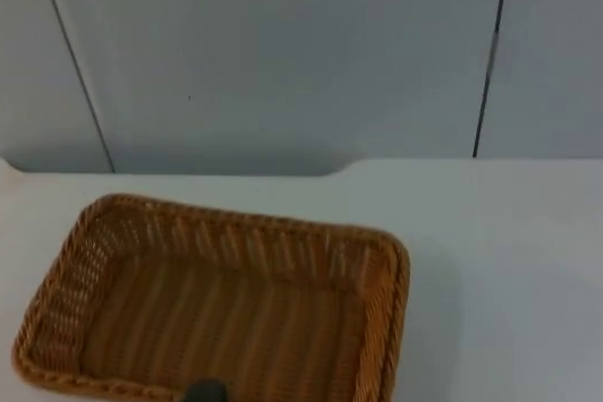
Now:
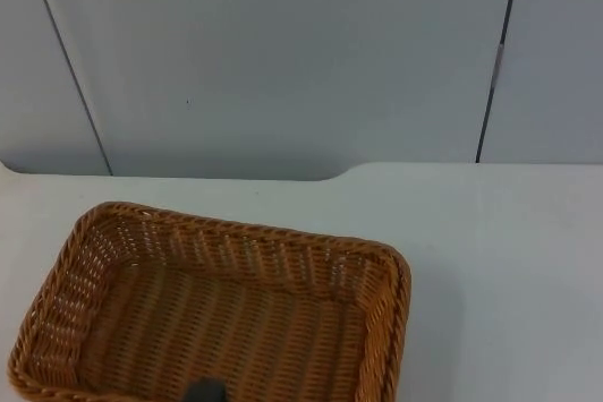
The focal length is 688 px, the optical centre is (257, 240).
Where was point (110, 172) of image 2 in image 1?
[113, 170]
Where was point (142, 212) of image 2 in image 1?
[145, 203]
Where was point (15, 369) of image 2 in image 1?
[19, 356]
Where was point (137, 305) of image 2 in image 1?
[140, 295]
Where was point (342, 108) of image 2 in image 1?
[342, 103]
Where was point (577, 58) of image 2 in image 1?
[571, 50]
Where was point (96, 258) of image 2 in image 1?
[100, 250]
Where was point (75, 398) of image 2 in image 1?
[78, 382]
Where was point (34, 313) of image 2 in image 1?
[38, 301]
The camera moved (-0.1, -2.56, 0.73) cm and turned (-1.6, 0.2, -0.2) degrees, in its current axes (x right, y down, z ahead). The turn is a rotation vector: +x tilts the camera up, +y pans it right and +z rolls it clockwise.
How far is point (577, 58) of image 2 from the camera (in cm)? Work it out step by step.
Match in image 1: (571, 50)
Lens distortion: small
With the camera's turn undone = (571, 50) rotated by (1.6, -0.2, 0.2) degrees = (571, 31)
Disparity in y = 31 − 58 = -27 px
Pixels from centre = 31 − 240 = -209 px
Depth = (focal length × move down − pixels from centre × move ahead) ÷ disparity = (688 × (-2.56) − (-209) × 0.73) ÷ (-27) = (-1761.28 − (-152.57)) ÷ (-27) = -1608.71 ÷ (-27) = 59.6 cm
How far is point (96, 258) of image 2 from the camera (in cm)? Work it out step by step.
Match in image 1: (100, 250)
Lens distortion: small
With the camera's turn undone = (100, 250) rotated by (1.6, -0.2, 0.2) degrees = (97, 230)
Disparity in y = 230 − 258 = -28 px
Pixels from centre = 230 − 240 = -10 px
Depth = (focal length × move down − pixels from centre × move ahead) ÷ disparity = (688 × (-2.56) − (-10) × 0.73) ÷ (-28) = (-1761.28 − (-7.3)) ÷ (-28) = -1753.98 ÷ (-28) = 62.6 cm
